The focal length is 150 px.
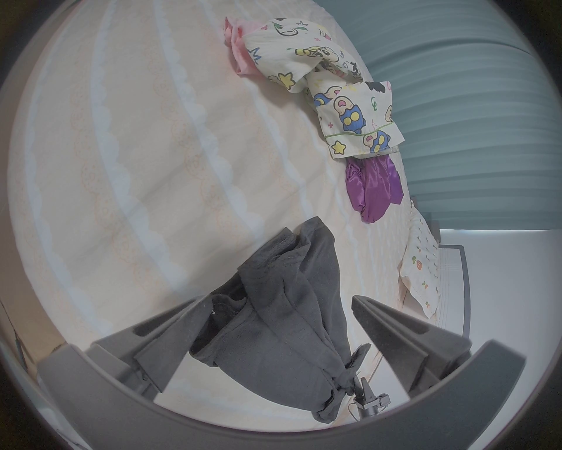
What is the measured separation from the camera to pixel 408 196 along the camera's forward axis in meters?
0.859

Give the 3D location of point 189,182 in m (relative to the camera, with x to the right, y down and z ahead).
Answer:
(-0.071, -0.034, 0.107)

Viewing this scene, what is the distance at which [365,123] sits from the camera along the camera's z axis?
176mm

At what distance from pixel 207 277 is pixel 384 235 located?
0.476 metres

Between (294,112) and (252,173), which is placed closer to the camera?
(252,173)

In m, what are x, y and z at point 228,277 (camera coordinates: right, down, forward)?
(-0.045, 0.046, 0.127)

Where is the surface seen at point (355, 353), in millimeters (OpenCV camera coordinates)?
(209, 353, 314)

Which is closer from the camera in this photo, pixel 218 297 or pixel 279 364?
pixel 218 297

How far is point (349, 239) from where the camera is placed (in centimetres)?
25.9

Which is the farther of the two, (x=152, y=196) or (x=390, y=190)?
(x=390, y=190)

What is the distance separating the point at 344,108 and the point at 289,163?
0.111 metres

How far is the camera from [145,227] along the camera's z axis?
0.285ft

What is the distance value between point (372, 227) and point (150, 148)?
416 millimetres

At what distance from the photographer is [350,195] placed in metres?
0.259

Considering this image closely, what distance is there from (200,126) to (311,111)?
17.9 centimetres

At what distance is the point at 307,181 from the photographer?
19.0 centimetres

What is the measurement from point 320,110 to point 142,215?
24.0 cm

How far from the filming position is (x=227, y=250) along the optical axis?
0.415 ft

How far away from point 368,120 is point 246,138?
0.179 metres

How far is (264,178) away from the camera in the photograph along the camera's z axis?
0.151 meters

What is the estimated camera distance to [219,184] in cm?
12.3

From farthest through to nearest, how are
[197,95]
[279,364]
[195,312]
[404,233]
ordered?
[404,233] > [279,364] > [197,95] > [195,312]

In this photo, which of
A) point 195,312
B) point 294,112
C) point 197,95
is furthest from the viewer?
point 294,112
